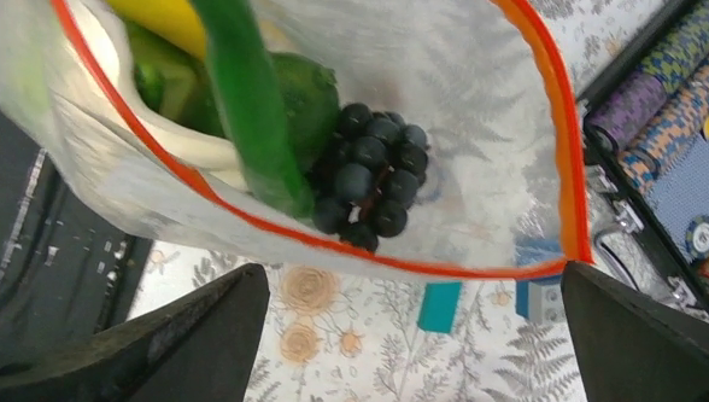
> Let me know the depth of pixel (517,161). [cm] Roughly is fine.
I'd say 42 centimetres.
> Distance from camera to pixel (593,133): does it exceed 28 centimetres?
yes
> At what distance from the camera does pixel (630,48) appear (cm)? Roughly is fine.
42 centimetres or so.
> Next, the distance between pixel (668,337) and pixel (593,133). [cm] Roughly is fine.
Roughly 35 centimetres.
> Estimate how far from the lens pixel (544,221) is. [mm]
Estimated at 433 millimetres.
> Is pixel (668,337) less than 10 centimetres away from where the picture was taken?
yes
